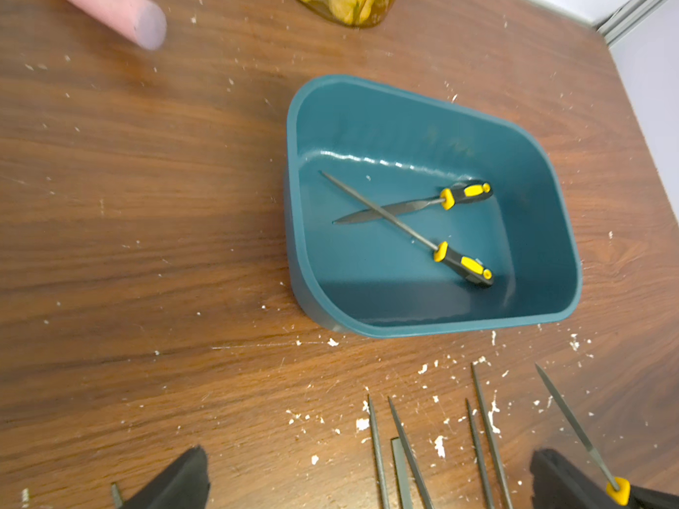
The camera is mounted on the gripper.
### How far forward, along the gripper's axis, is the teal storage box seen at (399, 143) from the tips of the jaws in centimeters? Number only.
23.6

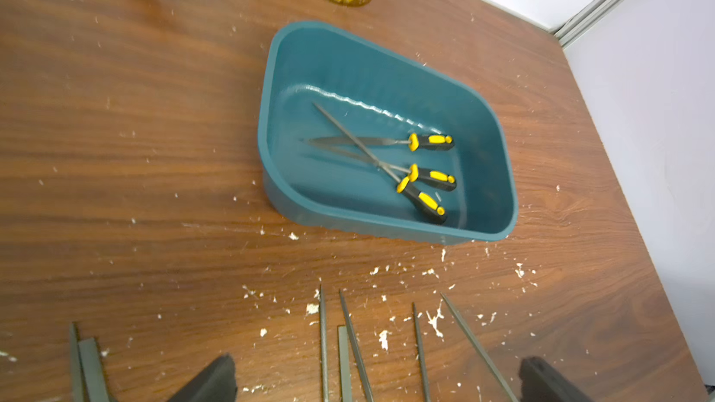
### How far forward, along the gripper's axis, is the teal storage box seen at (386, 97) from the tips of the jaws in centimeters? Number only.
27.1

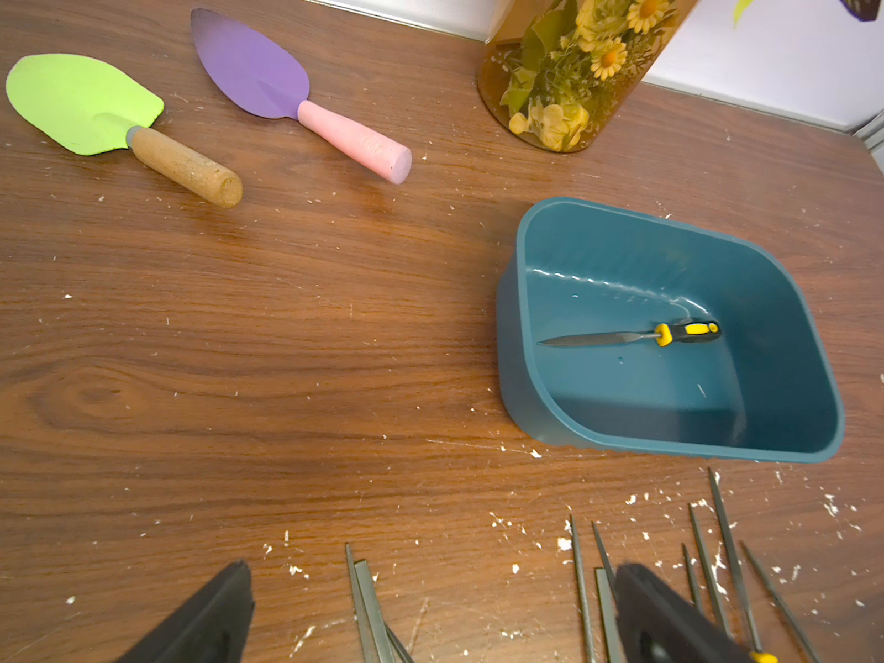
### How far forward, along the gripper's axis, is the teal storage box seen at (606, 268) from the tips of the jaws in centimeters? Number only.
25.0

